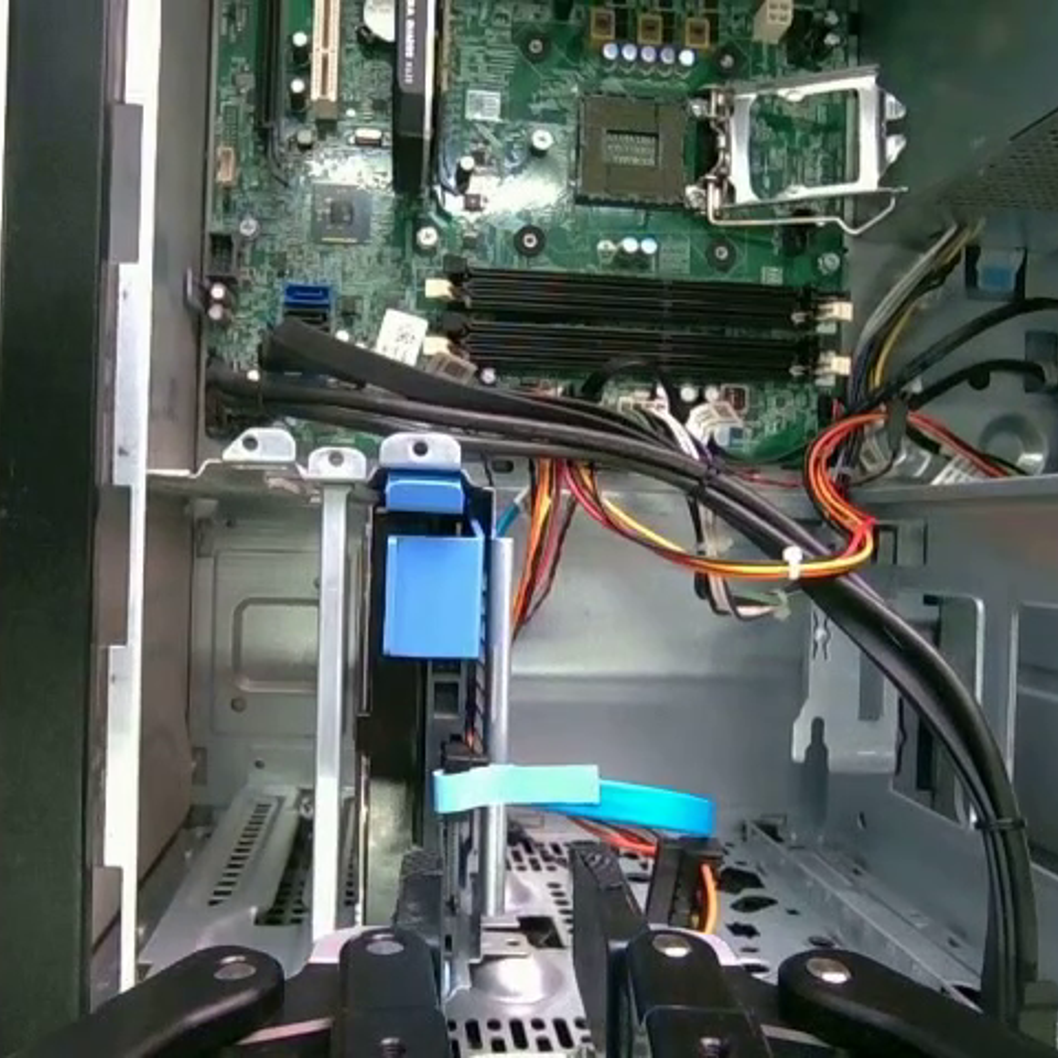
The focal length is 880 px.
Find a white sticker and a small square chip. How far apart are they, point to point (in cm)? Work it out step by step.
White sticker: pixel (404, 331), depth ≈ 25.8 cm
Small square chip: pixel (340, 208), depth ≈ 32.4 cm
Difference in the image plane ≈ 6.8 cm
Depth difference = 32.4 - 25.8 = 6.6 cm
Straight-line distance = sqrt(difference in the image plane^2 + depth difference^2) = sqrt(6.8^2 + 6.6^2) = 9.5 cm
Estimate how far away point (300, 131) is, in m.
0.32
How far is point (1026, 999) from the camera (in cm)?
18.7
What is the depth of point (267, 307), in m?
0.32
